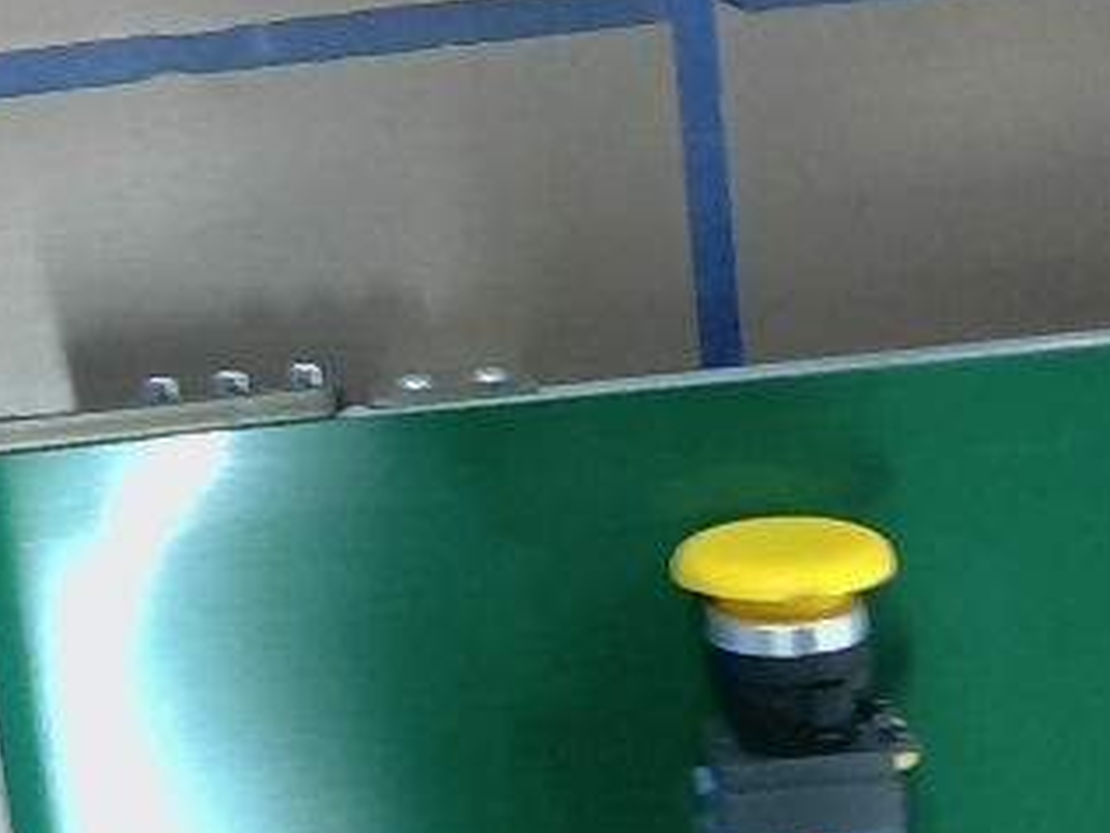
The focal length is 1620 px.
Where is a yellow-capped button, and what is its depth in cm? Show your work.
Position in the image: (772, 565)
Opposite edges: (670, 570), (894, 570)
Span in the image = 894 − 670 = 224 px
True span ≈ 4.1 cm
Distance from the camera = focal length × true span / span in the image = 1620 × 4.1 / 224 = 29.7 cm
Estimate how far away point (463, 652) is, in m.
0.32
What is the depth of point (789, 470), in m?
0.32
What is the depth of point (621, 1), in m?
0.37
